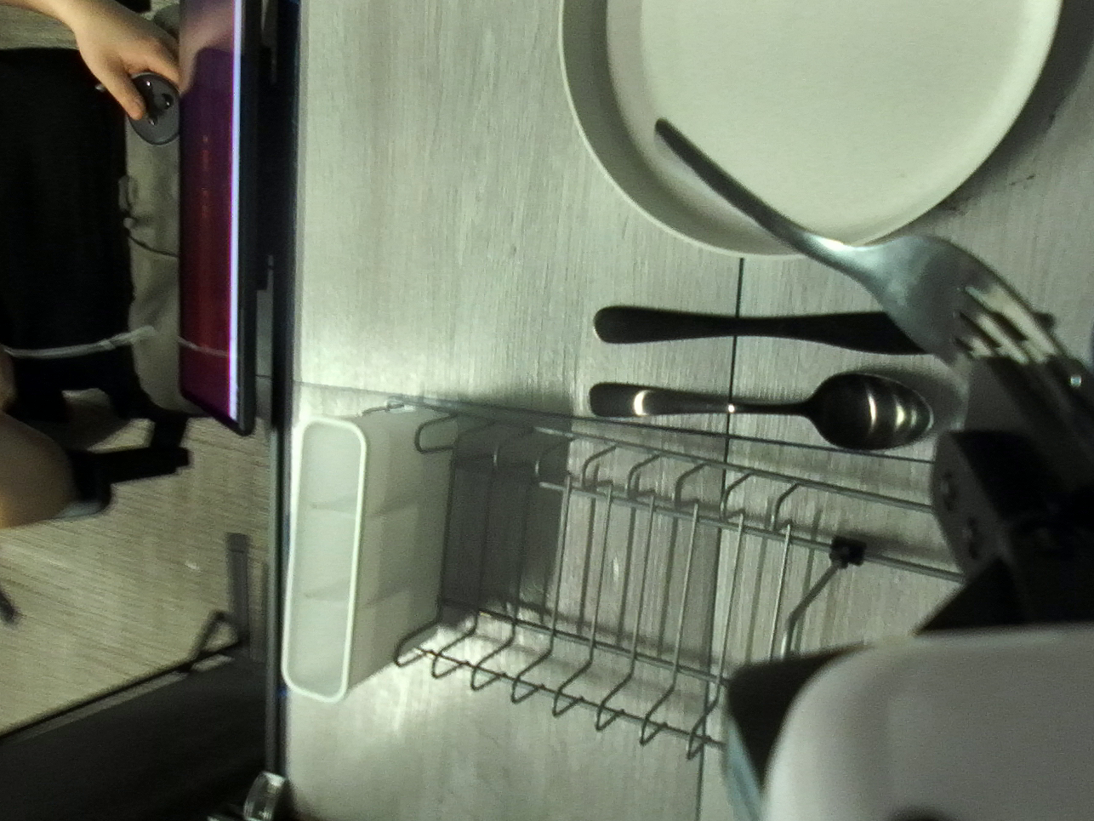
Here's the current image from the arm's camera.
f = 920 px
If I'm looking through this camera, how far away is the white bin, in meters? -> 0.486 meters.
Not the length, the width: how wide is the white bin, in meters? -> I'd estimate 0.091 meters.
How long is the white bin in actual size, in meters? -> 0.149 meters end to end.
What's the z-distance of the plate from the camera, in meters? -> The plate sits about 0.466 meters away.
